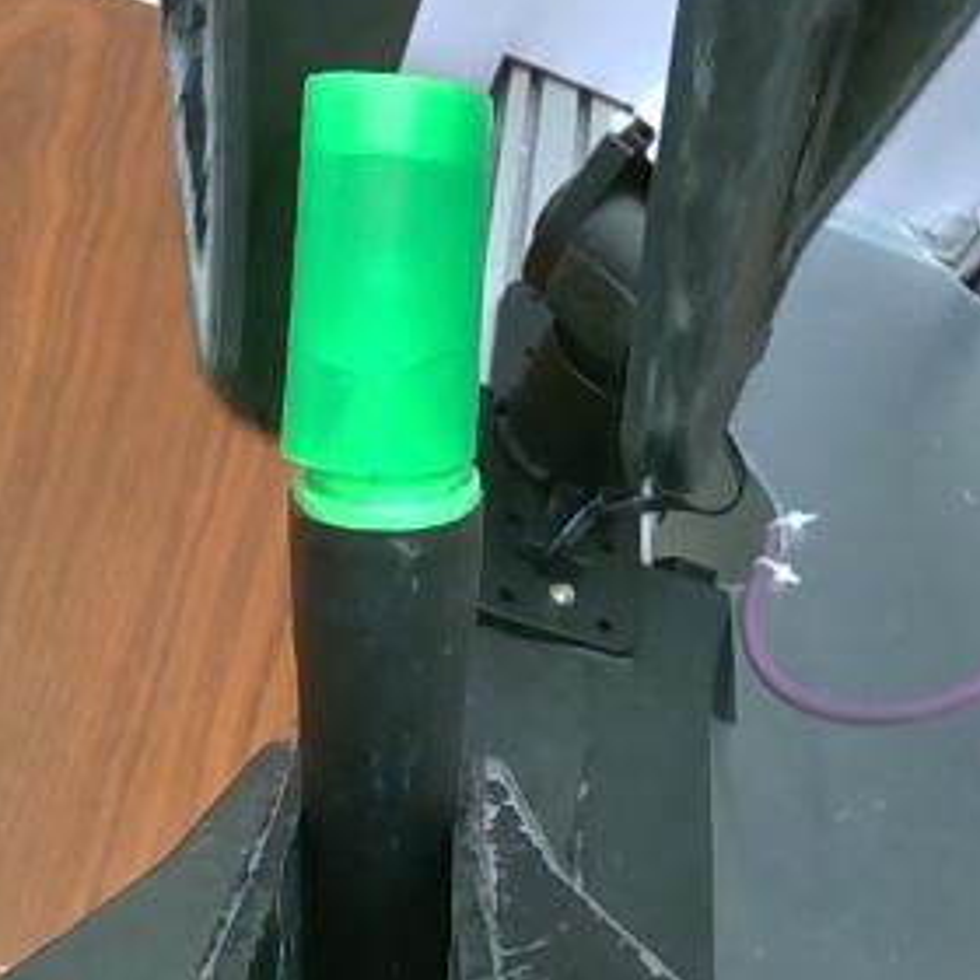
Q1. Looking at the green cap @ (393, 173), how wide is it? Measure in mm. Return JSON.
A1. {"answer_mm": 15}

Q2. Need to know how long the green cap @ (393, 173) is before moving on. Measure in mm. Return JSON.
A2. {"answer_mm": 35}

